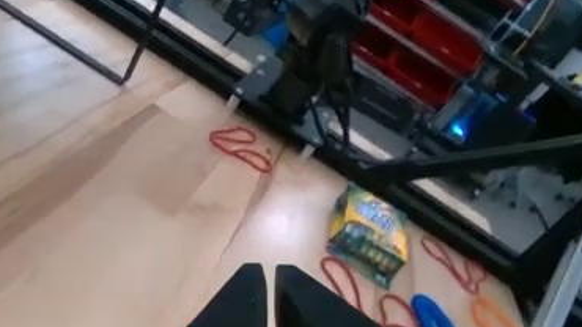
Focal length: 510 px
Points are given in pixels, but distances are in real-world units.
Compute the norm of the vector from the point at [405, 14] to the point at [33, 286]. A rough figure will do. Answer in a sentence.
The estimated distance from the point at [33, 286] to the point at [405, 14] is 4.2 meters.

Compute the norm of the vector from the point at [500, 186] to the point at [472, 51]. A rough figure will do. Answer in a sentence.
The estimated distance from the point at [472, 51] to the point at [500, 186] is 1.0 meters.

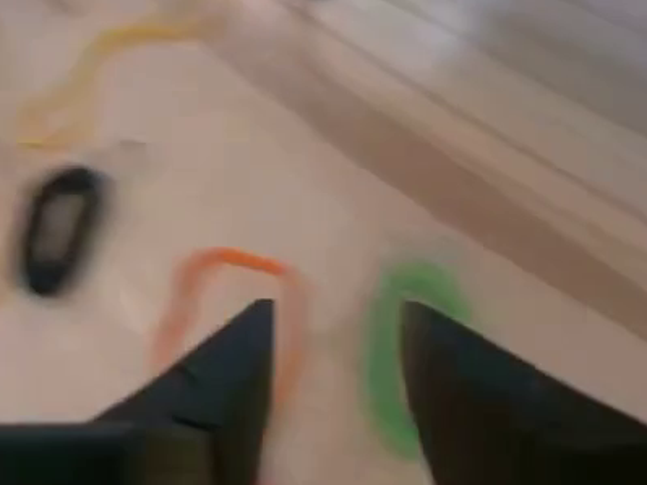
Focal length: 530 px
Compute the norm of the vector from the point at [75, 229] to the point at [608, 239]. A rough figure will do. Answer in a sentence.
The estimated distance from the point at [608, 239] to the point at [75, 229] is 0.2 meters.

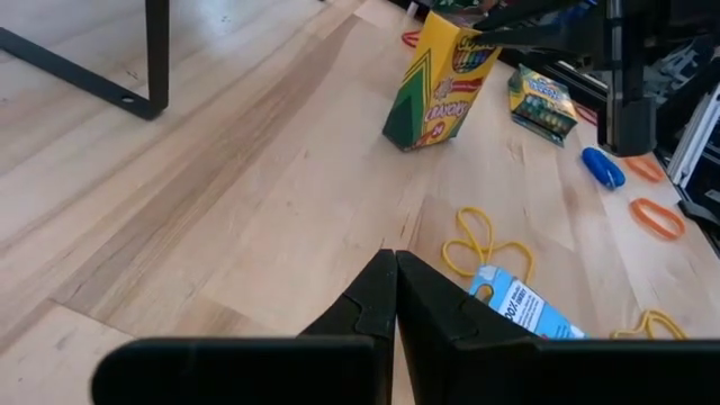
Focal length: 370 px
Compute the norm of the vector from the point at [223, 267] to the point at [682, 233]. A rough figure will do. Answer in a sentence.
The estimated distance from the point at [682, 233] to the point at [223, 267] is 0.5 meters.

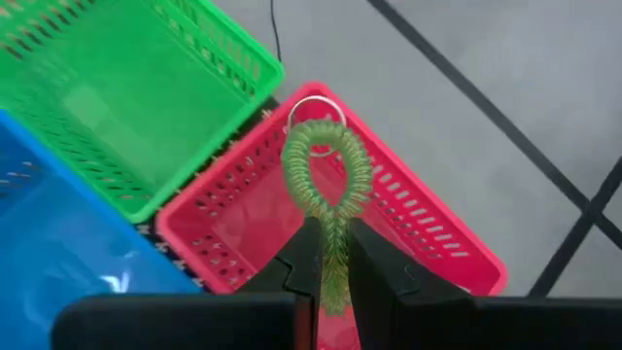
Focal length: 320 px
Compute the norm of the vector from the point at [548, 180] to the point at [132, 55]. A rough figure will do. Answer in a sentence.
The estimated distance from the point at [132, 55] to the point at [548, 180] is 0.5 meters.

